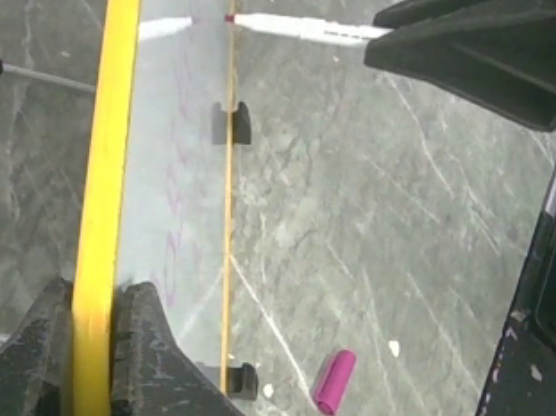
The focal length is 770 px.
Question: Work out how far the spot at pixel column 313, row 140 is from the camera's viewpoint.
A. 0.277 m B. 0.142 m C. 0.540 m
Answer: C. 0.540 m

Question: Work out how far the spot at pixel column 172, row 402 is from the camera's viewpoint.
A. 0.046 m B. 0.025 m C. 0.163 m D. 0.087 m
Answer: D. 0.087 m

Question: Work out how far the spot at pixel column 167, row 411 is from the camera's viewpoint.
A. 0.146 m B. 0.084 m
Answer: B. 0.084 m

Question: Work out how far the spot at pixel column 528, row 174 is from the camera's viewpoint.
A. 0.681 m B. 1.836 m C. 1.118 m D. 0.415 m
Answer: A. 0.681 m

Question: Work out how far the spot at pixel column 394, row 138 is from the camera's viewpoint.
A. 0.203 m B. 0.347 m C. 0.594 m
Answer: C. 0.594 m

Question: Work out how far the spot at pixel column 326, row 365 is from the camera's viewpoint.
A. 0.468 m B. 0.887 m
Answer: A. 0.468 m

